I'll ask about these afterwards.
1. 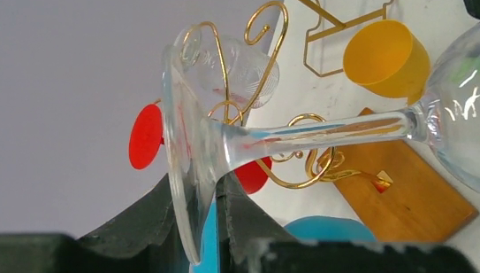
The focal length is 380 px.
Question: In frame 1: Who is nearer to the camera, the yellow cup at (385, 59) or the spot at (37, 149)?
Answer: The yellow cup at (385, 59)

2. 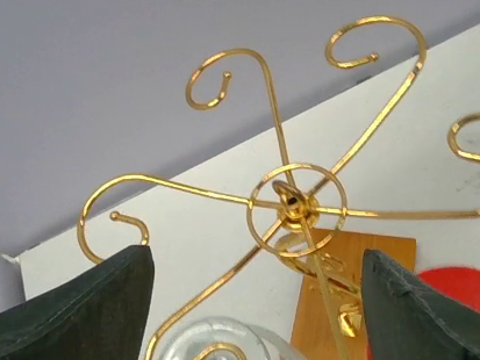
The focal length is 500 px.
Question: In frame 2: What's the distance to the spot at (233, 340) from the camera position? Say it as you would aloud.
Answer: Twenty-three centimetres

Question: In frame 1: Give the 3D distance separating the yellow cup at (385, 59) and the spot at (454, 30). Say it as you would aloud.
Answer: Fifteen centimetres

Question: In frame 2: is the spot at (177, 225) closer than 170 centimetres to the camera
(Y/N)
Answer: Y

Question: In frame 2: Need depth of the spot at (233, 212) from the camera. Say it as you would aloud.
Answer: Sixty-six centimetres

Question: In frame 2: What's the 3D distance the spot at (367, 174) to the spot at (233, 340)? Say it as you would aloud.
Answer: Forty-four centimetres

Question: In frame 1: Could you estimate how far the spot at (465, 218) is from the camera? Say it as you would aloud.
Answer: Forty-seven centimetres

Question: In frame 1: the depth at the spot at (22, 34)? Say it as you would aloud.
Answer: Fifty-four centimetres

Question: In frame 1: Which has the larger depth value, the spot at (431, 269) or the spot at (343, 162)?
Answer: The spot at (343, 162)

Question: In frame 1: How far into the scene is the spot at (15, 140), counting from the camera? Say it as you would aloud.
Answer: Fifty-six centimetres

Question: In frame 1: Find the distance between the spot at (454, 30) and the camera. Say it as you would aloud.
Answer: Fifty-six centimetres

